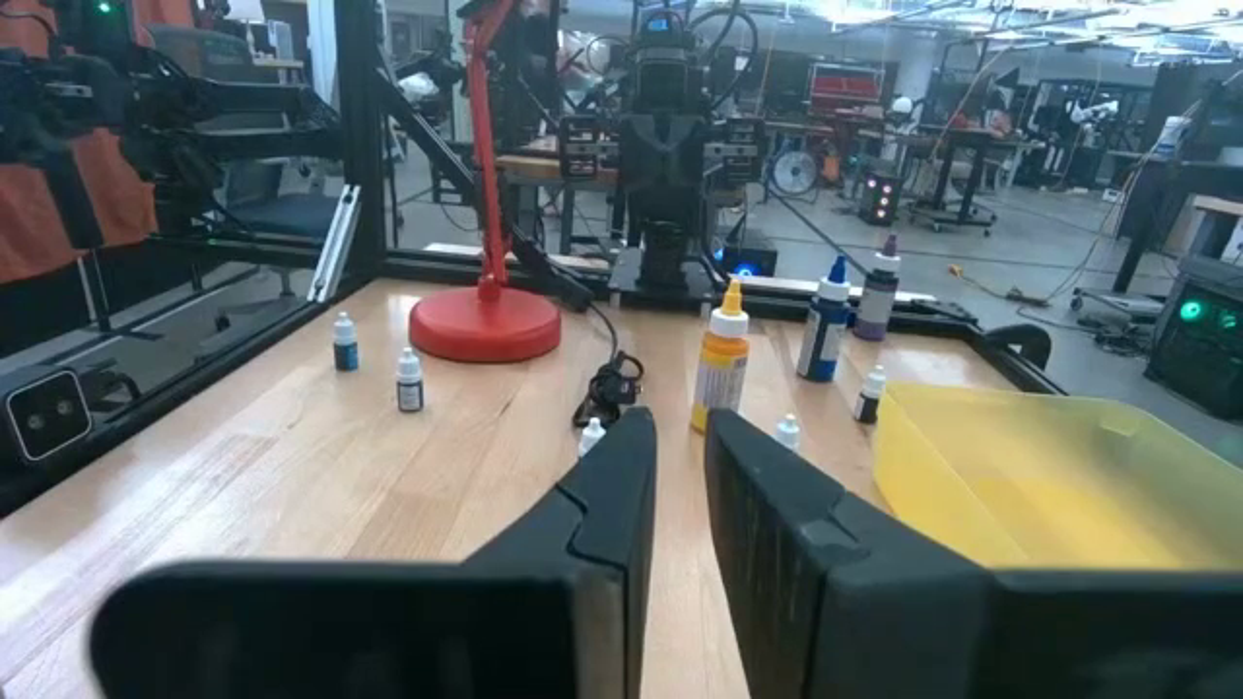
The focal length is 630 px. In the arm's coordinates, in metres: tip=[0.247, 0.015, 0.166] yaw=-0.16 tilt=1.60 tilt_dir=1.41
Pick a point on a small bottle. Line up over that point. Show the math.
Small bottle: at (408, 362)
Where the gripper would land: below the image
Gap right in the image: about -0.166 m
Gap up in the image: about 0.361 m
Image right, in the arm's axes = (cos(yaw), sin(yaw)) = (cos(-0.16), sin(-0.16)) = (0.987, -0.159)
Image up, in the arm's axes = (-sin(yaw), cos(yaw)) = (0.159, 0.987)
Move = gap right * image right + gap up * image up = -0.166 * (0.987, -0.159) + 0.361 * (0.159, 0.987) = (-0.106, 0.383) m
New position = tip + move = (0.247, 0.015) + (-0.106, 0.383) = (0.141, 0.398) m
Length of the move = sqrt((-0.106)^2 + 0.383^2) = 0.397 m
Lined up already (within 0.02 m)? 0.397 >= 0.02, so no
